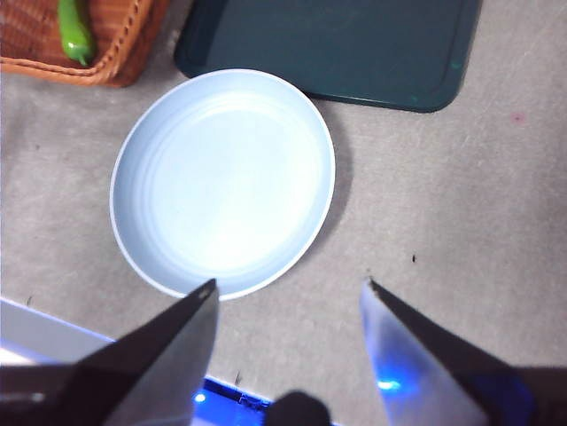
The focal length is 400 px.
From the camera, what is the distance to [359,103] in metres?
0.337

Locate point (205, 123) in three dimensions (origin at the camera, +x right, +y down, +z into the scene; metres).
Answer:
(-0.080, -0.082, 0.373)

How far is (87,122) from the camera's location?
1.341 ft

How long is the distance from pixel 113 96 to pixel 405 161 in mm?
296

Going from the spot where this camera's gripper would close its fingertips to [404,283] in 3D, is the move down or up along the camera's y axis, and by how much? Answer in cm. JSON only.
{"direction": "down", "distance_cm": 2.7}

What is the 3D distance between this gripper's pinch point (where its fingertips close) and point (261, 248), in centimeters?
19.7

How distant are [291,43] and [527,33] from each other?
0.634 feet

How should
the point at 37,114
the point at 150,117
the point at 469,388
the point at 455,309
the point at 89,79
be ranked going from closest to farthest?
the point at 469,388
the point at 455,309
the point at 89,79
the point at 150,117
the point at 37,114

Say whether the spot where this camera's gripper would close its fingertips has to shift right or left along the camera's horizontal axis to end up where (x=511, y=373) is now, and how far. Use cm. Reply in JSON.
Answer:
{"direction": "right", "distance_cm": 3.3}

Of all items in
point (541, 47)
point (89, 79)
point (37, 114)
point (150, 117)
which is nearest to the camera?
point (541, 47)

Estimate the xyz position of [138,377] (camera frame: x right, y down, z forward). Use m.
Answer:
(-0.028, 0.031, 0.075)

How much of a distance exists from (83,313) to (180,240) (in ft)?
0.357

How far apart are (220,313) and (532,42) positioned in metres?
0.328

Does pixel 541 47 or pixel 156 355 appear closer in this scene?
pixel 156 355

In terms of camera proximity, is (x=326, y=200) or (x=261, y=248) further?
(x=261, y=248)

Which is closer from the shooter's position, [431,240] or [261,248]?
[431,240]

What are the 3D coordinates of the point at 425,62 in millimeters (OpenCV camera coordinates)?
(110, -122, 327)

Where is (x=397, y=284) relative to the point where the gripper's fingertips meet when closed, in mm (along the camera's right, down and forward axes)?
(79, 28, 162)

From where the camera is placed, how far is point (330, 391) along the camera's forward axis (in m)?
0.290

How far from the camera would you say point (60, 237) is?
1.254 feet

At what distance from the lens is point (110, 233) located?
1.213 feet

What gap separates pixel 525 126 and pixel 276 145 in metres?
0.194

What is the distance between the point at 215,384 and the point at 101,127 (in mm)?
271

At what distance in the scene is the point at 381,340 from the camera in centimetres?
11.1

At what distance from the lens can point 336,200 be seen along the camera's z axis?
0.324 meters

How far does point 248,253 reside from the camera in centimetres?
33.1

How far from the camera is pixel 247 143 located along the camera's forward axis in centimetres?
35.7
